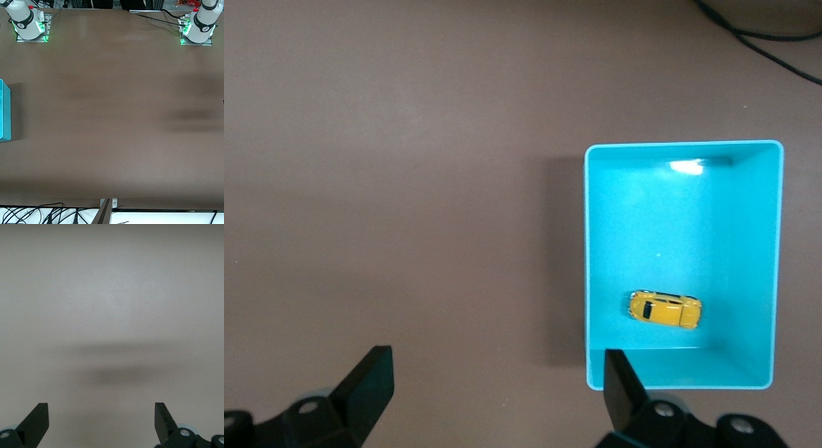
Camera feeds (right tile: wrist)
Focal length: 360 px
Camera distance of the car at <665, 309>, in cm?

About 52.2 cm.

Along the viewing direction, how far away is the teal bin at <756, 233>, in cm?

Close to 45.0 cm.

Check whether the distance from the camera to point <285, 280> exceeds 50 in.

No

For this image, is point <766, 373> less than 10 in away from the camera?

No

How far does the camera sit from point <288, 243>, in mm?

Approximately 575 mm.

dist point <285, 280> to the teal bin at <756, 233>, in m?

Around 0.698 m, point to point.

